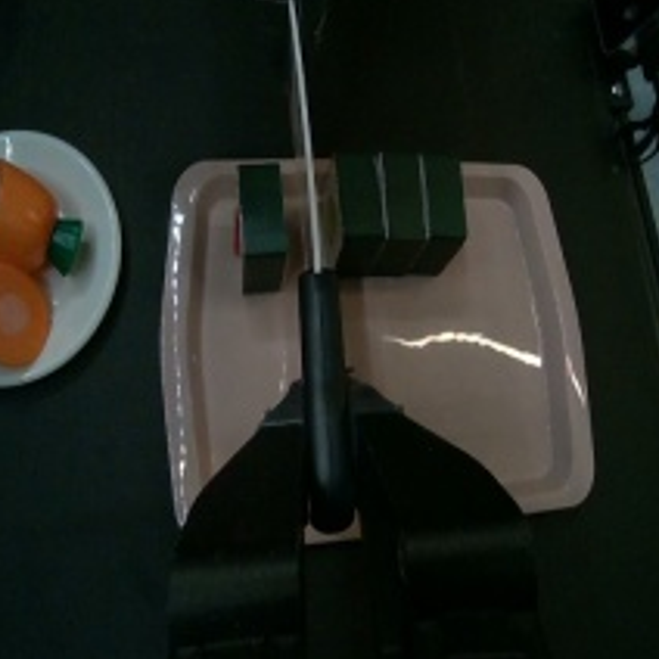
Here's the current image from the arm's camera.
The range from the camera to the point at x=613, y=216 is 11 inches.
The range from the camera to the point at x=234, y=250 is 9 inches.
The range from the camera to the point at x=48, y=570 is 8 inches.
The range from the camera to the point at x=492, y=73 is 11 inches.
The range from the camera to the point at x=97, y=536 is 8 inches.
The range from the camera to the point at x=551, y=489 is 9 inches.
